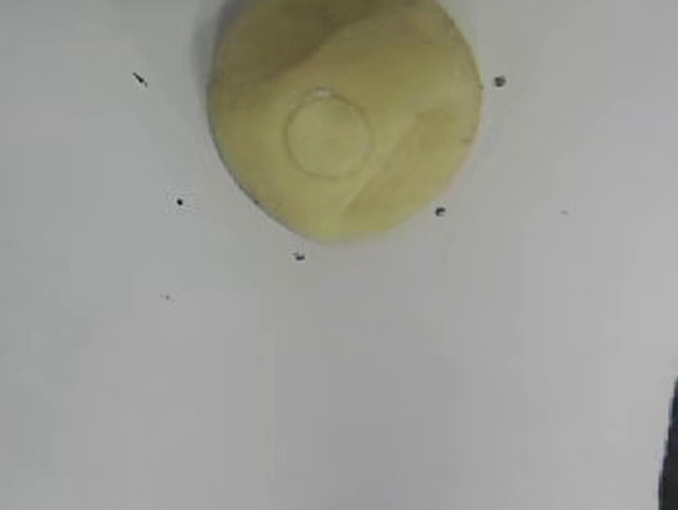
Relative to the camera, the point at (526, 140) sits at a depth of 23 cm.
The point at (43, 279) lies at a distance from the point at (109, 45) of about 6 cm.
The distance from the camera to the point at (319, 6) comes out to 21 cm.
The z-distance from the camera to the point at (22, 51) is 23 cm.
